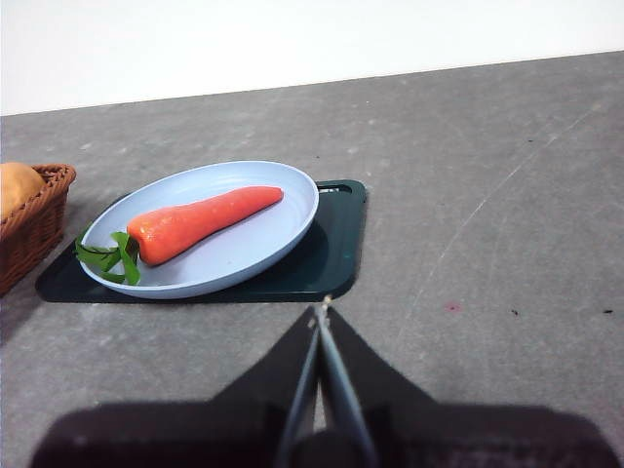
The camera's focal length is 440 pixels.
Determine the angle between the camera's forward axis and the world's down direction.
56 degrees
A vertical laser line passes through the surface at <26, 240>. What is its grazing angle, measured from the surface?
26 degrees
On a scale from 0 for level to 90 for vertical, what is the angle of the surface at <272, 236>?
1 degree
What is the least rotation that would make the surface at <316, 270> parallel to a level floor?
2 degrees
